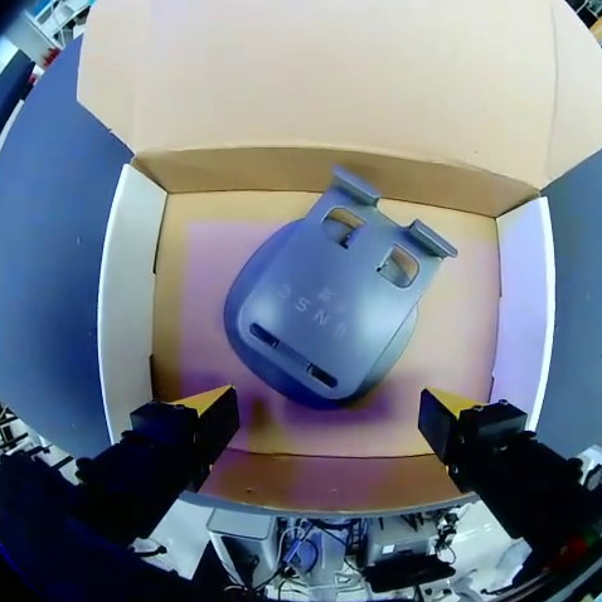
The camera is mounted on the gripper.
To pick up the metal phone stand, how wide is it across?
0.079 m, roughly.

What distance is the box from the camera at?
Maybe 0.106 m.

Depth to the metal phone stand, please.
It's 0.101 m away.

